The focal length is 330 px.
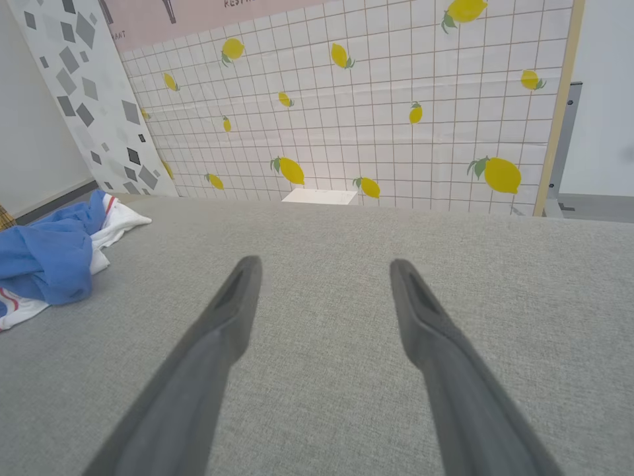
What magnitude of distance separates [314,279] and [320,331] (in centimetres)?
6.3

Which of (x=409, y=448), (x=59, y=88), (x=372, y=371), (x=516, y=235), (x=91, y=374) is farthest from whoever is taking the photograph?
(x=59, y=88)

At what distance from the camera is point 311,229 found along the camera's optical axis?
382 millimetres

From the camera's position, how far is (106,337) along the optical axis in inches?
10.85

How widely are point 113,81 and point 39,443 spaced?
128.2cm

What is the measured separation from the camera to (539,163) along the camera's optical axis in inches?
28.65

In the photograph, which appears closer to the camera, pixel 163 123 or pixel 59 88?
pixel 163 123

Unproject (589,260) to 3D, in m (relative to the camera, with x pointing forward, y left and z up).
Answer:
(0.268, -0.228, -0.019)

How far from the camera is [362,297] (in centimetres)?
26.7

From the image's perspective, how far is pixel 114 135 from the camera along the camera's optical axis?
129.2 cm

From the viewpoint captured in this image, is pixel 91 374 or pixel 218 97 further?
pixel 218 97

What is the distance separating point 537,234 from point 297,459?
0.958 feet

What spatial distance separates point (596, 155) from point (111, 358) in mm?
1091

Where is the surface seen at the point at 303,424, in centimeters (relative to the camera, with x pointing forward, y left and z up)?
(18.8, 0.7, -10.8)

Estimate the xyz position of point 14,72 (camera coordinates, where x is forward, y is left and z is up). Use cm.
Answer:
(144.4, 141.8, 77.7)

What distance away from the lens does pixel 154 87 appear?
107.5cm

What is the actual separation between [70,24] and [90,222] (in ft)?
3.636

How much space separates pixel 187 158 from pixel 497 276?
3.831ft

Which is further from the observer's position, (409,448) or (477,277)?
(477,277)

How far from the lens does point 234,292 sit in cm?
9.1

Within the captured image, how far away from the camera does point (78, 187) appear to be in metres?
1.874

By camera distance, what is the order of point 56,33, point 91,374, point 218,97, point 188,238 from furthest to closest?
1. point 56,33
2. point 218,97
3. point 188,238
4. point 91,374

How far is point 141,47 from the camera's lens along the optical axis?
1006 mm
